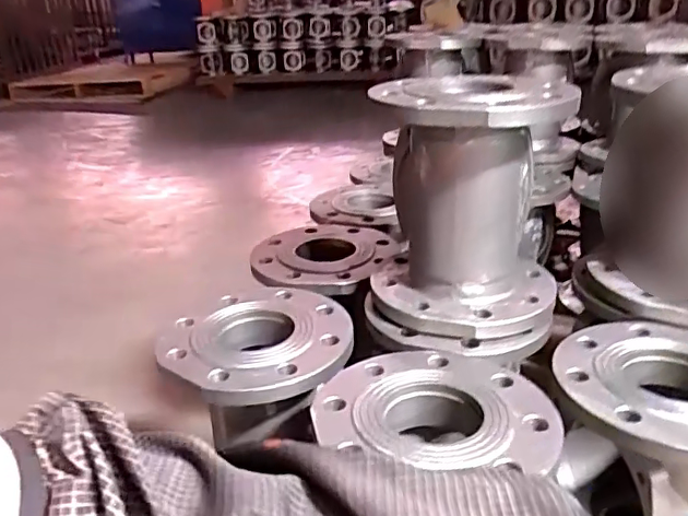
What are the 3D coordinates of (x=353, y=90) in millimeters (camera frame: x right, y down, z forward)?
(39, -706, 2575)

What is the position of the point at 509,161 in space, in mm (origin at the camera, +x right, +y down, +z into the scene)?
(153, -89, 565)

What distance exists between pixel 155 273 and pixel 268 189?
24.14 inches

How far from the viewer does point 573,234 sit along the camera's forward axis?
4.224ft

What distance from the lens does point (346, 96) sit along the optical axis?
8.548 feet

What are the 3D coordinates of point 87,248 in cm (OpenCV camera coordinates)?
(-78.1, -2.8, 186.4)

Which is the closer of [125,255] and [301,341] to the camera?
[301,341]

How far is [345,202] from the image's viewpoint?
0.967 m

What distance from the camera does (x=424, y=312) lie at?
0.606 m

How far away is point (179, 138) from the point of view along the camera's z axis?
9.247ft

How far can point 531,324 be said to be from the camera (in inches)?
23.27

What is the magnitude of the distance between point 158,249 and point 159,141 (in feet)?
3.804

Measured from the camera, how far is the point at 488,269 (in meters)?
0.605

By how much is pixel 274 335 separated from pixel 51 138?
2219 millimetres

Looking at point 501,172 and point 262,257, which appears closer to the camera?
point 501,172

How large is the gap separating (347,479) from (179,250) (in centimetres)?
160.8

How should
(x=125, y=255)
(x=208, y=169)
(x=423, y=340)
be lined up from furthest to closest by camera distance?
(x=208, y=169)
(x=125, y=255)
(x=423, y=340)

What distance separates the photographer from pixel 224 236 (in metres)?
1.902

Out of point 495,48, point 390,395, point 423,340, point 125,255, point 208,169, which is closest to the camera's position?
point 390,395

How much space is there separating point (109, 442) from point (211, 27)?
9.152 ft

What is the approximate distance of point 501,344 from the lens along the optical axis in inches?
22.69

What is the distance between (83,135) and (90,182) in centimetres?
59.8

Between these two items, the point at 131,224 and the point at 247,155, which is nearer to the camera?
the point at 131,224
